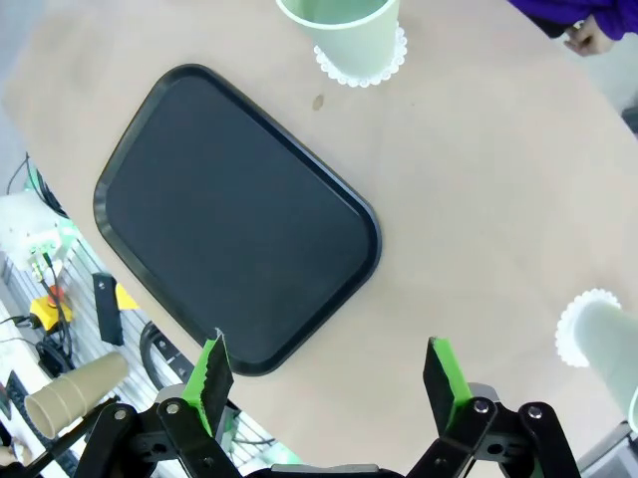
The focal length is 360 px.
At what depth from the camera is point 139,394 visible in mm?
683

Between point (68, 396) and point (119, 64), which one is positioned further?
point (68, 396)

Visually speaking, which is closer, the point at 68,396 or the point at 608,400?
the point at 608,400

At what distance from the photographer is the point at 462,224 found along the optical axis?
1.145 ft

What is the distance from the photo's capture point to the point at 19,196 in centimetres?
54.8

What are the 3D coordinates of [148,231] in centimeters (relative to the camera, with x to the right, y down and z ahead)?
(-22.1, -2.5, 42.5)

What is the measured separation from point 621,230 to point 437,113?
252mm

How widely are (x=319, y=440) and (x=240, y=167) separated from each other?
0.354 m

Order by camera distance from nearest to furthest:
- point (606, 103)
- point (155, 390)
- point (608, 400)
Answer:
point (606, 103) → point (608, 400) → point (155, 390)

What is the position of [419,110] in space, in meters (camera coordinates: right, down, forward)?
(0.098, -0.142, 0.337)

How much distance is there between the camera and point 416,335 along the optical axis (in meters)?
0.380

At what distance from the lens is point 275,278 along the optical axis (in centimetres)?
39.8

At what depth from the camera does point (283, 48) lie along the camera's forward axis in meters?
0.352

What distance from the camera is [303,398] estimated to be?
42.3 centimetres

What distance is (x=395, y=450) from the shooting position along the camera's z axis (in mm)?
412

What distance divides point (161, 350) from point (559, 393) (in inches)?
25.84

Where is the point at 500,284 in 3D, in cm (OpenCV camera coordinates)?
(18.9, 3.5, 35.0)

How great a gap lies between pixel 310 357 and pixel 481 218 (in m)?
0.245

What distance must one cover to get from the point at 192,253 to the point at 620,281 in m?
0.512

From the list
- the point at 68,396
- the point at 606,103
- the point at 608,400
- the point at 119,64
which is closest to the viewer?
the point at 606,103

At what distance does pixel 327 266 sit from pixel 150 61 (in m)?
0.347

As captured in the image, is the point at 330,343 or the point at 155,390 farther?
the point at 155,390

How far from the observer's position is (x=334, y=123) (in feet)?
1.172
